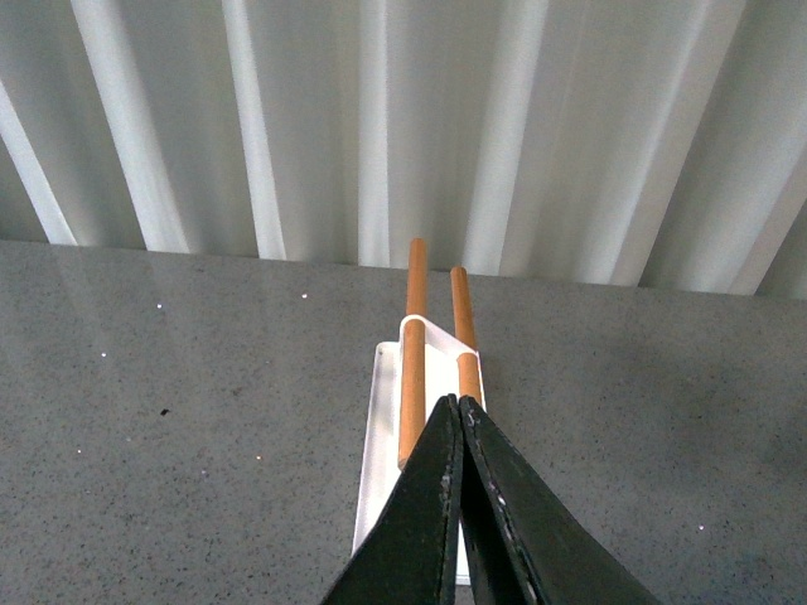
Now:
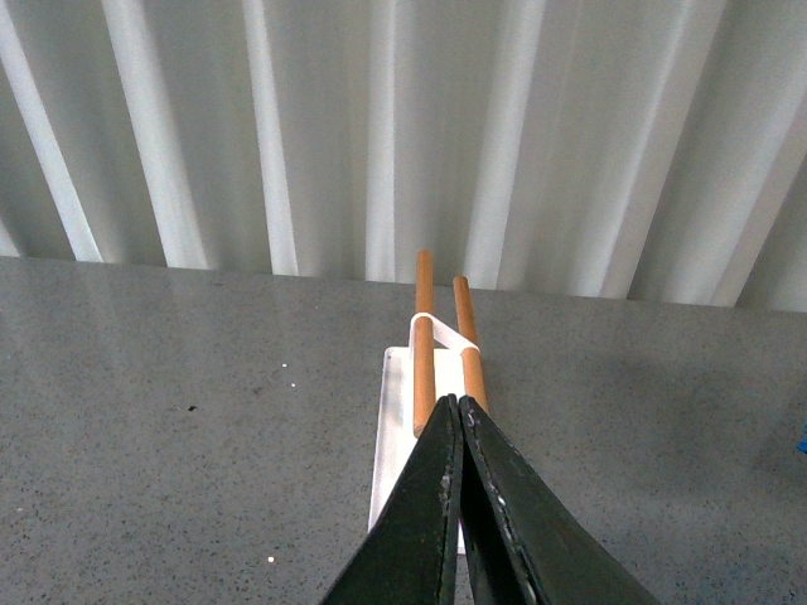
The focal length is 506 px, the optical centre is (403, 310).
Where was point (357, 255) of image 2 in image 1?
[349, 238]
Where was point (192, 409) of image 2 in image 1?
[164, 412]
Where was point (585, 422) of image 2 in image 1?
[593, 428]
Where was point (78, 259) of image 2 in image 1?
[51, 241]
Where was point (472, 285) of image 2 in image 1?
[472, 273]
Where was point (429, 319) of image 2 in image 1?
[421, 322]
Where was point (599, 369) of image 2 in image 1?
[609, 367]
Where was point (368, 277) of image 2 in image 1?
[361, 262]
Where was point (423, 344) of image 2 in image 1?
[413, 347]
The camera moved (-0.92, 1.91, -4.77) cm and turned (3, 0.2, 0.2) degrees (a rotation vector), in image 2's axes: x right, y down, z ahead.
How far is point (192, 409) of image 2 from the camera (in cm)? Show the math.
Match in image 1: (164, 412)
Lens distortion: small
Corrected for the turn = (164, 412) rotated by (-3, -0.2, -0.2) degrees = (159, 441)
Disparity in x = 159 - 192 = -33 px
Pixels from centre = 159 - 403 = -244 px
Depth = (focal length × move right - pixels from centre × move ahead) / disparity = (506 × (-0.92) - (-244) × (-4.77)) / (-33) = (-465.52 - 1163.88) / (-33) = -1629.4 / (-33) = 49.4 cm
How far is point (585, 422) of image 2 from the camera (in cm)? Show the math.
Match in image 1: (593, 428)
Lens distortion: small
Corrected for the turn = (593, 428) rotated by (-3, -0.2, -0.2) degrees = (594, 455)
Disparity in y = 455 - 422 = 33 px
Pixels from centre = 455 - 310 = 145 px
Depth = (focal length × move down - pixels from centre × move ahead) / disparity = (506 × 1.91 - 145 × (-4.77)) / 33 = (966.46 - (-691.65)) / 33 = 1658.11 / 33 = 50.2 cm
